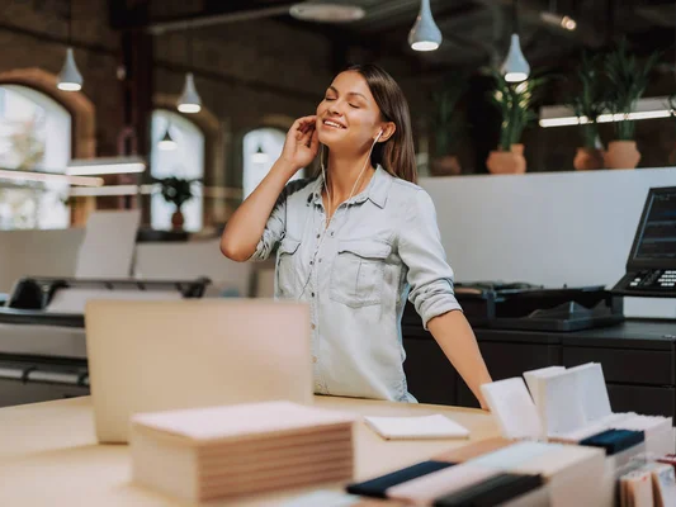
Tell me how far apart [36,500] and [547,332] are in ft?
7.51

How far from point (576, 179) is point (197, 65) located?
29.2 feet

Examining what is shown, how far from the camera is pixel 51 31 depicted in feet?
35.6

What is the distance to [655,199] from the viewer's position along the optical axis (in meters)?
3.46

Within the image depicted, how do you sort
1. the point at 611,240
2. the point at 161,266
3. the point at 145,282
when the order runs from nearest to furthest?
the point at 611,240 → the point at 145,282 → the point at 161,266

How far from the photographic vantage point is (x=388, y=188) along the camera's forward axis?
2.12 metres

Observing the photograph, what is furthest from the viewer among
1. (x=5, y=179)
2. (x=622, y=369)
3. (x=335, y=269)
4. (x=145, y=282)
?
(x=5, y=179)

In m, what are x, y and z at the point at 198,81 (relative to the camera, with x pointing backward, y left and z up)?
(-12.04, 1.86, 2.29)

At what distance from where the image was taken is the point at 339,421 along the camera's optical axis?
112 cm

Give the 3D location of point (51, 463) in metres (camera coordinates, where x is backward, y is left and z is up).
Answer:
(-1.31, 0.42, -0.30)

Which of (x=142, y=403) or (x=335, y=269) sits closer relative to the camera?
(x=142, y=403)

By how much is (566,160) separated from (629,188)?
4673 mm

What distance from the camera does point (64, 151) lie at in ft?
37.6

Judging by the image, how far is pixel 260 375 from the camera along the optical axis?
137 cm

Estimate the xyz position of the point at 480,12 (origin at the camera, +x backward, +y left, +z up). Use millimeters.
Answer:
(-10004, -1579, 2685)

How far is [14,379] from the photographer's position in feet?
17.1

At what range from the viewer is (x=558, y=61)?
9178mm

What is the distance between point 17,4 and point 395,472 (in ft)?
34.9

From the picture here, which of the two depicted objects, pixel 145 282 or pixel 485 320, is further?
pixel 145 282

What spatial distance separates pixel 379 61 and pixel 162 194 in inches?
137

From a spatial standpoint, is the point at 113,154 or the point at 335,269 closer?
the point at 335,269

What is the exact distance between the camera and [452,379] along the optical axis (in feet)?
11.0

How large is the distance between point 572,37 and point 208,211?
530cm
